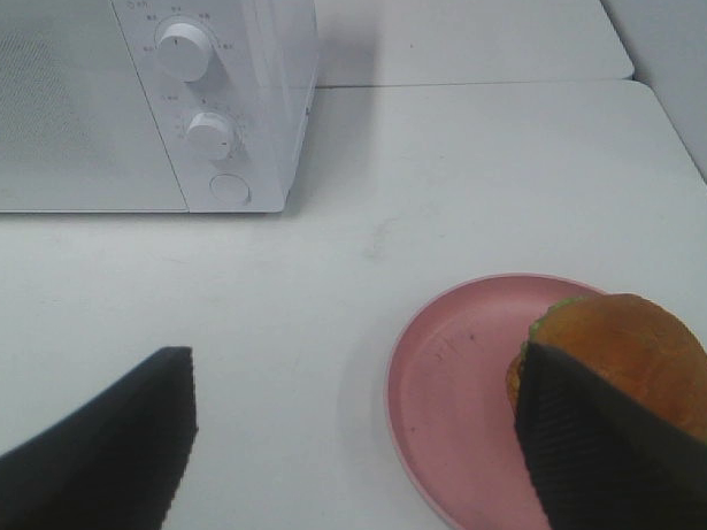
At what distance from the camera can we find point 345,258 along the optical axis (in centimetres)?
51.6

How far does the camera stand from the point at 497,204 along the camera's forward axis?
55.0 cm

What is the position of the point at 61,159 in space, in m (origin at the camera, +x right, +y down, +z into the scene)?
(-0.261, -0.095, 0.514)

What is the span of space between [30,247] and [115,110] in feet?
0.589

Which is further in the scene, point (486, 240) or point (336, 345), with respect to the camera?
point (486, 240)

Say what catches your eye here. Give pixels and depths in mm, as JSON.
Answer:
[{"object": "pink plate", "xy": [453, 388], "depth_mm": 420}, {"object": "burger", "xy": [627, 351], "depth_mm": 315}]

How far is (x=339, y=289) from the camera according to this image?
491 mm

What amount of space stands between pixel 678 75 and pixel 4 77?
63.8 cm

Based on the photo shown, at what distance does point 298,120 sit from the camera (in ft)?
1.917

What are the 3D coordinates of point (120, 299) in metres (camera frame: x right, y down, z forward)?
(-0.202, 0.030, 0.502)

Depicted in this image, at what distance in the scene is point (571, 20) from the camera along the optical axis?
0.777 meters

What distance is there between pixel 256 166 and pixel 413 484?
28.6cm

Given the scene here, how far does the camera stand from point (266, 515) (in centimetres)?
37.2

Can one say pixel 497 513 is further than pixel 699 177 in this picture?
No

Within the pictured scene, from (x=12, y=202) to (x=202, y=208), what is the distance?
186 mm

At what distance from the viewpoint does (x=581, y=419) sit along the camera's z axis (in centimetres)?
9.4

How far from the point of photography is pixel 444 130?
2.088 feet

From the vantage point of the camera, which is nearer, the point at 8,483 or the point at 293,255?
the point at 8,483
